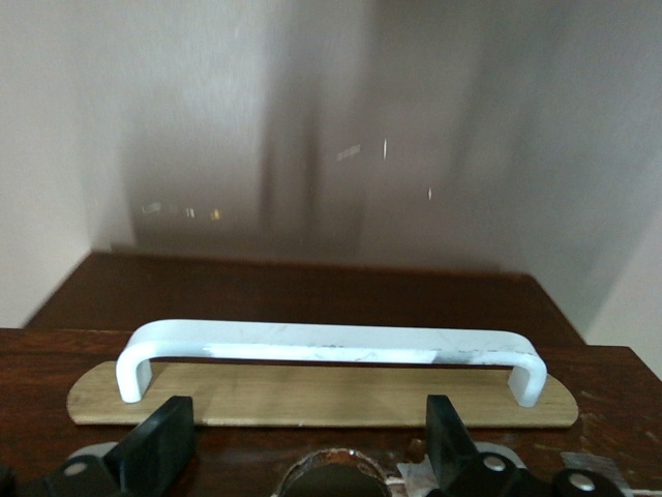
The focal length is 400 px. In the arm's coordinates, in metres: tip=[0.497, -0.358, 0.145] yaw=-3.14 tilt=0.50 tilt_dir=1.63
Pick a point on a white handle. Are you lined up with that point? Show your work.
White handle: pixel (171, 337)
Spot straight below the gripper: (309, 404)
Gap right in the picture ~ -0.049 m
Gap up in the picture ~ 0.035 m
Picture right, in the arm's axes = (cos(yaw), sin(yaw)) = (cos(-3.14), sin(-3.14)) = (-1.000, -0.002)
Picture up, in the arm's axes = (-sin(yaw), cos(yaw)) = (0.002, -1.000)
Move = gap right * picture right + gap up * picture up = -0.049 * (-1.000, -0.002) + 0.035 * (0.002, -1.000) = (0.049, -0.035) m
Goal = tip + move = (0.497, -0.358) + (0.049, -0.035) = (0.546, -0.393) m
Distance to move = sqrt(0.049**2 + (-0.035)**2) = 0.060 m
Lined up (within 0.02 m)? 0.060 >= 0.02, so no
